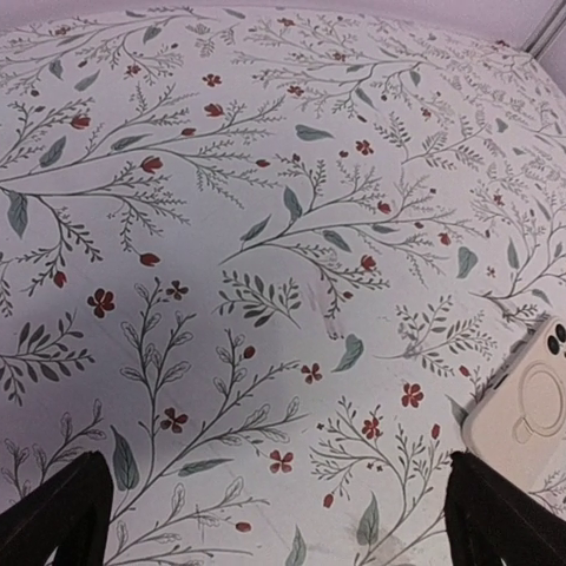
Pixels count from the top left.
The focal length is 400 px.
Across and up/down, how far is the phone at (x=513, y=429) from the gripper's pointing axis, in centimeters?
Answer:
16.2 cm right, then 10.6 cm down.
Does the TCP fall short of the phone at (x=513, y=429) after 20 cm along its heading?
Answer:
No.
